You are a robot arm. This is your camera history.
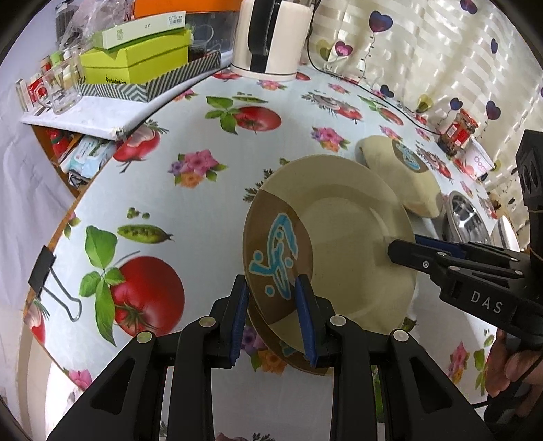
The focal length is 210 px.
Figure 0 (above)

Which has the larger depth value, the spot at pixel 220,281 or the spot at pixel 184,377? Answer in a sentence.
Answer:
Checking the spot at pixel 220,281 against the spot at pixel 184,377, the farther from the camera turns out to be the spot at pixel 220,281.
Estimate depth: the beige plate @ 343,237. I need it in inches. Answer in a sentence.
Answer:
The range from the camera to the beige plate @ 343,237 is 6.2 inches.
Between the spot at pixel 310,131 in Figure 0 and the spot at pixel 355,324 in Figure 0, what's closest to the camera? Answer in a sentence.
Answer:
Comparing the spot at pixel 310,131 in Figure 0 with the spot at pixel 355,324 in Figure 0, the nearer to the camera is the spot at pixel 355,324 in Figure 0.
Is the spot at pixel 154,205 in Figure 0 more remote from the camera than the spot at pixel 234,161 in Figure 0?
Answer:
No
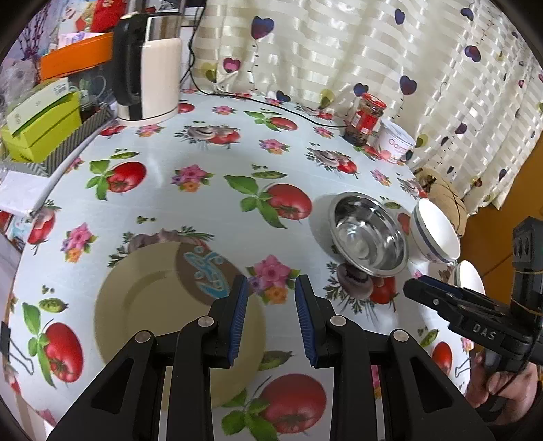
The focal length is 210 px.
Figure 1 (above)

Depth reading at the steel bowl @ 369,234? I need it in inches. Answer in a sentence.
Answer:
The distance from the camera to the steel bowl @ 369,234 is 11.5 inches.
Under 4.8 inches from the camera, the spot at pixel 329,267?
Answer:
No
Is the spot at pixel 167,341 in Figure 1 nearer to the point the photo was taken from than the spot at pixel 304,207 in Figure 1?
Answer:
Yes
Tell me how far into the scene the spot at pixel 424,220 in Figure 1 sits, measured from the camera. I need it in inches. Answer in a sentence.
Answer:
Along the camera's viewing axis, the spot at pixel 424,220 in Figure 1 is 11.1 inches out.
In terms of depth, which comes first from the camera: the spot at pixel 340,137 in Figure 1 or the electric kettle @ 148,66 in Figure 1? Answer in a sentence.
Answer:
Of the electric kettle @ 148,66 in Figure 1 and the spot at pixel 340,137 in Figure 1, the one nearer the lens is the electric kettle @ 148,66 in Figure 1.
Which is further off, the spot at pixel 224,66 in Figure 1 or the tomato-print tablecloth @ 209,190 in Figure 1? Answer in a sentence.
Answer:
Measured from the camera, the farther of the spot at pixel 224,66 in Figure 1 and the tomato-print tablecloth @ 209,190 in Figure 1 is the spot at pixel 224,66 in Figure 1.
